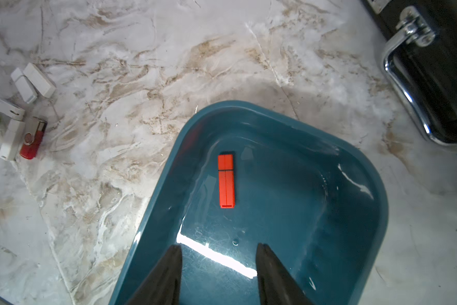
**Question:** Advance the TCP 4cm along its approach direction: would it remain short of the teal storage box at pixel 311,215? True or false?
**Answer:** True

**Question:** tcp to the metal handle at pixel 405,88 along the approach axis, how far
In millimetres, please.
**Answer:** 119mm

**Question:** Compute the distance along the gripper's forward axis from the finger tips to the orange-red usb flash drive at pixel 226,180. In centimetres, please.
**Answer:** 9.7cm

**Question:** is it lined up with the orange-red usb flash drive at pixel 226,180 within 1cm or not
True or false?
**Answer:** False

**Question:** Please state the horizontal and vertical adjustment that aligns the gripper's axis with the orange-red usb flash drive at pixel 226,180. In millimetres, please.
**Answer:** Right by 6mm / down by 21mm

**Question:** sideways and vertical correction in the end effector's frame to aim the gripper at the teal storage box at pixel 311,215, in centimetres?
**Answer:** Right by 9.4cm / down by 4.6cm

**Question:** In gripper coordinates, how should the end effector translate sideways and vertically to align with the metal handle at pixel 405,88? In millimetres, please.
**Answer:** Right by 181mm / up by 66mm

